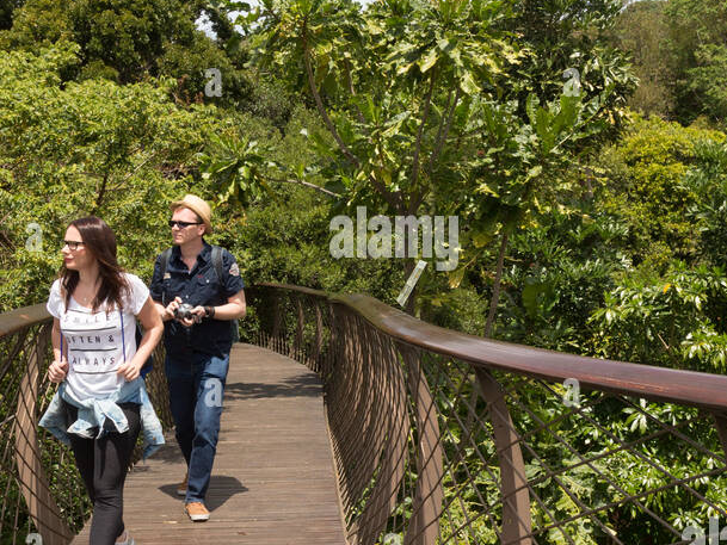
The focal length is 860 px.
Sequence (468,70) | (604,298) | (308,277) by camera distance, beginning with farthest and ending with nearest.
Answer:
(308,277), (604,298), (468,70)

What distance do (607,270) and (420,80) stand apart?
697 cm

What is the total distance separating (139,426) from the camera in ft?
10.4

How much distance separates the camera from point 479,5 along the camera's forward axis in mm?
7339

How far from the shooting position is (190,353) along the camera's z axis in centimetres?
396

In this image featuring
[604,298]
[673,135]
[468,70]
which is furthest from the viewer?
[673,135]

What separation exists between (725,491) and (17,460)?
358 inches

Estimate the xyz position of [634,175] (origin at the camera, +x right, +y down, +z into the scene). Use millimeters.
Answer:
(6433, -2284, 20095)

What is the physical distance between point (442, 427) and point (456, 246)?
17.5 ft

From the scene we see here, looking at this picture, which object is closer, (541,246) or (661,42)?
(541,246)

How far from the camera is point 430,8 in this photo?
24.1 feet

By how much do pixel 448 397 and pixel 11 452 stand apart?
1.87 metres

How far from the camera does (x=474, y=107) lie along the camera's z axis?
8.17 meters

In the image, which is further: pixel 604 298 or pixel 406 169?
pixel 604 298

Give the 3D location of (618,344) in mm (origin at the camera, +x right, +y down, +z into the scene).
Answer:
(3745, 1050, 12356)

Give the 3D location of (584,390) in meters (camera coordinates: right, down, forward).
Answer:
(0.49, 0.26, 1.86)

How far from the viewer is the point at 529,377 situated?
198 cm

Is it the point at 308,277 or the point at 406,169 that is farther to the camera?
the point at 308,277

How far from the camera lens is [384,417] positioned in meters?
4.17

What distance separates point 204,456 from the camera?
157 inches

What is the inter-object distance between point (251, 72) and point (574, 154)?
17184 mm

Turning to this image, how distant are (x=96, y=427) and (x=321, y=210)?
1237 cm

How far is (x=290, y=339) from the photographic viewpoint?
538 inches
